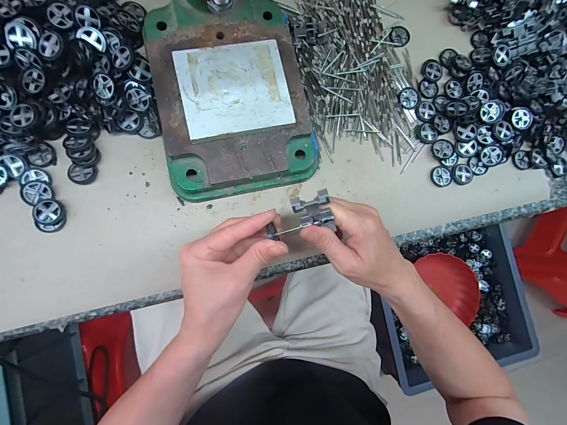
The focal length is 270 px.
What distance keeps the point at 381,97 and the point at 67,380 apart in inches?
26.15

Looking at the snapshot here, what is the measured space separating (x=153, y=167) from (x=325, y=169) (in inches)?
7.89

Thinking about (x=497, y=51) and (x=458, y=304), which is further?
(x=458, y=304)

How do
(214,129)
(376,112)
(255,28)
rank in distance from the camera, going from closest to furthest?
(214,129) → (255,28) → (376,112)

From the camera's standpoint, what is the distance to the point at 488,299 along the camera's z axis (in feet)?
2.559

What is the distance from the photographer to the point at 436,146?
0.343 metres

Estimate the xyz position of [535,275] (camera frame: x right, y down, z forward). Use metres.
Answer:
(0.996, 0.248, 1.053)

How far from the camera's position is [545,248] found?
969 mm

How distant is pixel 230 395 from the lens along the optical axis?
329 mm

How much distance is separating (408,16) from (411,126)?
0.524 feet

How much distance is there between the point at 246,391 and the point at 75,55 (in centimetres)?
43.0

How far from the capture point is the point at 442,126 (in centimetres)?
34.5

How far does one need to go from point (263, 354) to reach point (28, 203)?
35.0cm

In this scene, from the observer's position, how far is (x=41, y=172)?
11.15 inches

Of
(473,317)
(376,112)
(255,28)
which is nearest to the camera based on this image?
(255,28)

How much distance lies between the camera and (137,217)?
29.5 cm

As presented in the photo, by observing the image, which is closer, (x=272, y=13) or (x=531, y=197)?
(x=272, y=13)

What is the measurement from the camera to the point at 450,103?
0.348 meters

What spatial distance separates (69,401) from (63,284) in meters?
0.333

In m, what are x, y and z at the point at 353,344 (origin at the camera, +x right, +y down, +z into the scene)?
(0.118, 0.223, 0.450)

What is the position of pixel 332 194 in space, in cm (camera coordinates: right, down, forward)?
(6.0, -2.2, 32.6)

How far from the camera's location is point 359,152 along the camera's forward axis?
335 mm

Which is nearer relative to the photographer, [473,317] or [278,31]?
[278,31]
